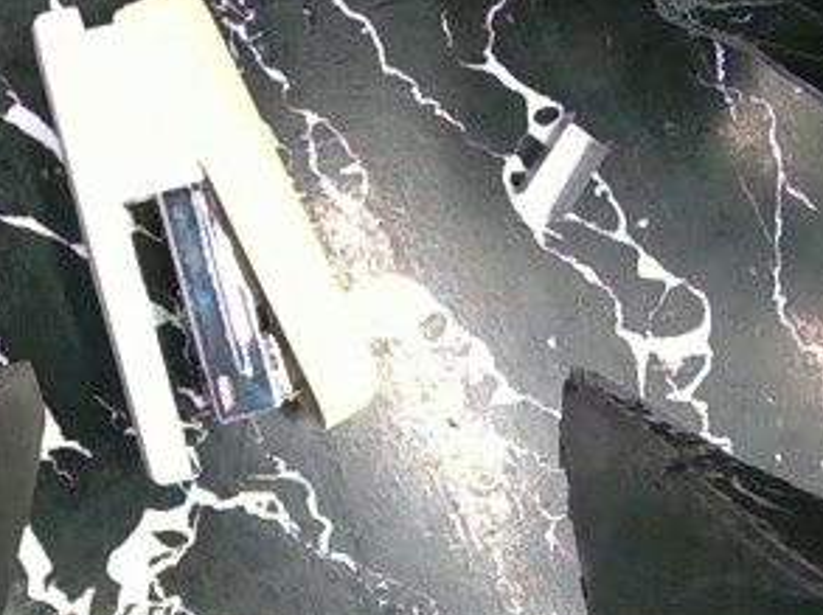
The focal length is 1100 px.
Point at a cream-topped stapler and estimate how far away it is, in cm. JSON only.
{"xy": [155, 119], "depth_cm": 23.1}
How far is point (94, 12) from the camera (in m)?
0.257
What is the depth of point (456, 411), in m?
0.272
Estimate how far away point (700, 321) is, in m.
0.285
